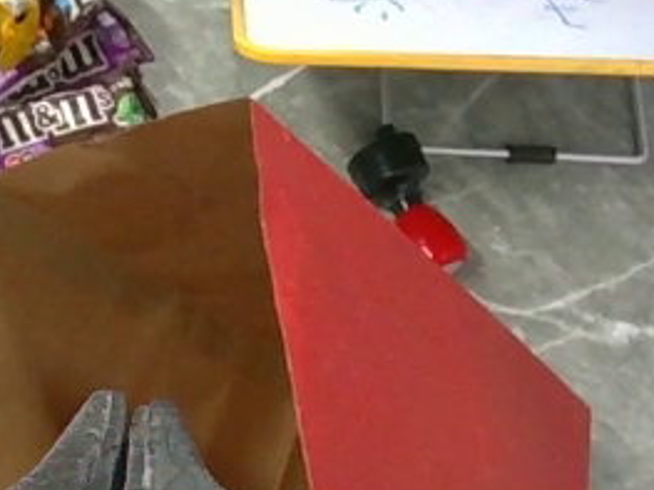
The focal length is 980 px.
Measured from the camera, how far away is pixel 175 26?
0.591 meters

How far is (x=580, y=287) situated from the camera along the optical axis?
558mm

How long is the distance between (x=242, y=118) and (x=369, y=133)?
0.323m

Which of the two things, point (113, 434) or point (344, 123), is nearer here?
point (113, 434)

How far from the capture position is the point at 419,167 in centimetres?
53.8

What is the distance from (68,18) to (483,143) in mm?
246

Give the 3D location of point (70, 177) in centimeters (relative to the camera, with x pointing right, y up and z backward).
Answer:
(-8.0, 2.1, -30.0)

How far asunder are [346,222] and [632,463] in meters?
0.305

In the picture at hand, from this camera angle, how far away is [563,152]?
0.590 m

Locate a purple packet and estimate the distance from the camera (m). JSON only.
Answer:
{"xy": [11, 78], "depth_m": 0.514}

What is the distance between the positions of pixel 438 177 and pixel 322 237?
1.060 feet

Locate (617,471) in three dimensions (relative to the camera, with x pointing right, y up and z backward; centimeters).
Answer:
(14.5, -11.5, -51.6)

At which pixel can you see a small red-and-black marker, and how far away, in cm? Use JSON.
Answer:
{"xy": [416, 192], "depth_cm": 53.9}

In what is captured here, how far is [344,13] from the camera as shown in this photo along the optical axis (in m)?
0.475

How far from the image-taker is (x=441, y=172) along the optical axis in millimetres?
575

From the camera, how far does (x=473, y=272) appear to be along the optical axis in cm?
55.2

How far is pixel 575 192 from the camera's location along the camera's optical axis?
583 millimetres
